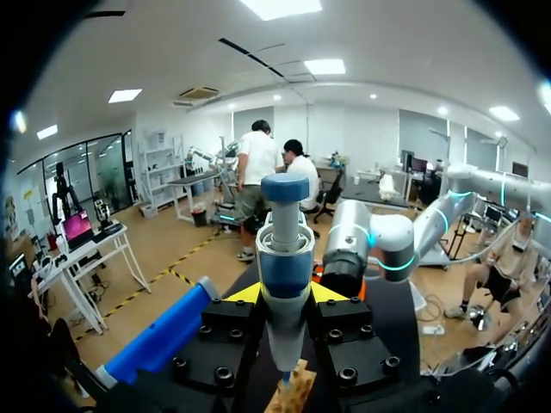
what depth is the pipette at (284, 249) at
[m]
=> The range from the camera to the pipette at (284, 249) is 0.08 metres.
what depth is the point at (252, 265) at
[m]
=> The range from the camera to the point at (252, 265) is 0.77 metres.
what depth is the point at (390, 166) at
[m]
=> The range from the camera to the point at (390, 166) is 4.38 metres.
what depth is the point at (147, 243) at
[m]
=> The range from the camera to the point at (147, 243) is 2.33 metres.
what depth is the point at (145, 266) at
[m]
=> The range from the camera to the point at (145, 266) is 1.80 metres.
